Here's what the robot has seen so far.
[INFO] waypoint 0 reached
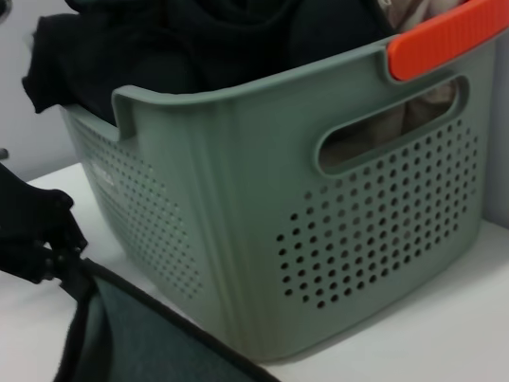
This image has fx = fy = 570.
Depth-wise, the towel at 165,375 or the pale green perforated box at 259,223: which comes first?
The closer one is the pale green perforated box.
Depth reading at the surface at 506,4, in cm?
I'd say 35.0cm.
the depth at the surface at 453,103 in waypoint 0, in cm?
Roughly 36.4cm from the viewpoint.
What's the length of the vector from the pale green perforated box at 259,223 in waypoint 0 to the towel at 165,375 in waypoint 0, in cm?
12.5cm
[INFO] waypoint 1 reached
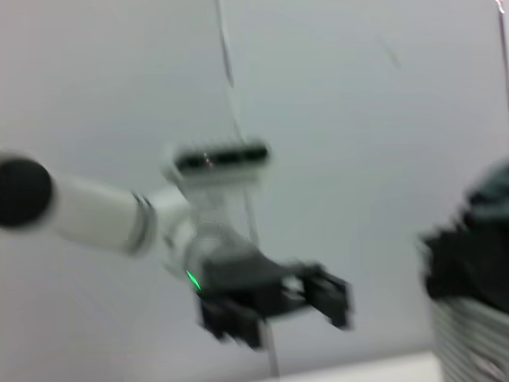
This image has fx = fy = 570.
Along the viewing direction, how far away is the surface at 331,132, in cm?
Roughly 79.2cm.
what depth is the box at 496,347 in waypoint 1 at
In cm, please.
Approximately 48.2cm.
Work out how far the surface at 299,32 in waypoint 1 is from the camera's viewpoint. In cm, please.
About 78.1cm from the camera.
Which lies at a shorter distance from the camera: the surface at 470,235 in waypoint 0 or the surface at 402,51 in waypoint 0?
The surface at 402,51 in waypoint 0.
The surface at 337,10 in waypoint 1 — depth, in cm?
78.5cm.
